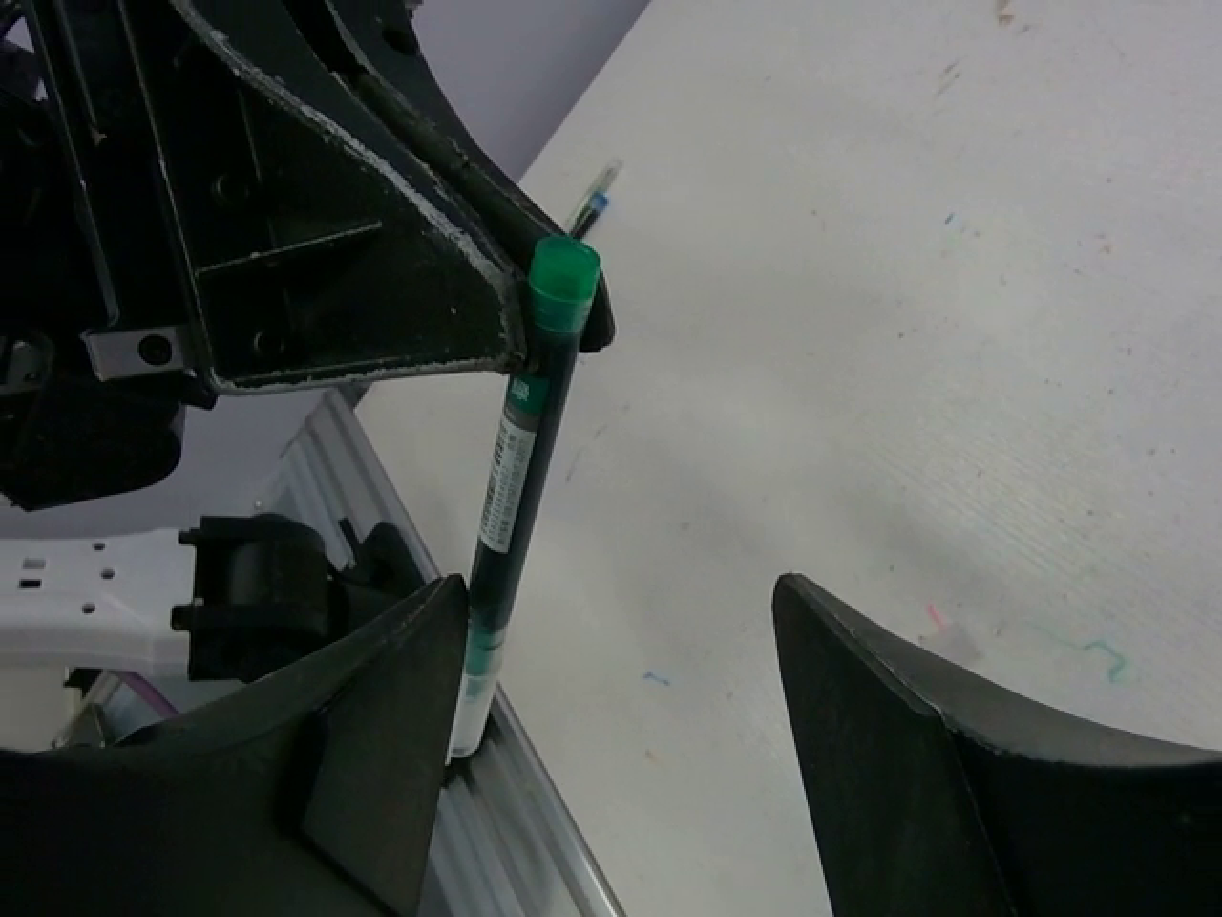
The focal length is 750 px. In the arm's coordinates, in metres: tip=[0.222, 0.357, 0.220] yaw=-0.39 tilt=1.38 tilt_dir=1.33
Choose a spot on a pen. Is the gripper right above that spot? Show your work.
Pen: pixel (520, 459)
Where the gripper would land: (619, 560)
Error right in the picture ≈ 0.009 m (measured parallel to the ground, though from here the point appears left of the landing spot)
Error up in the picture ≈ 0.005 m
Picture right, in the arm's axes = (cos(yaw), sin(yaw)) = (cos(-0.39), sin(-0.39)) = (0.925, -0.380)
Picture up, in the arm's axes = (-sin(yaw), cos(yaw)) = (0.380, 0.925)
Move = error right * picture right + error up * picture up = 0.009 * (0.925, -0.380) + 0.005 * (0.380, 0.925) = (0.010, 0.001) m
Goal = tip + move = (0.222, 0.357) + (0.010, 0.001) = (0.232, 0.358) m
Length of the move = sqrt(0.010^2 + 0.001^2) = 0.010 m
Lined up (within 0.02 m)? 0.010 < 0.02, so yes
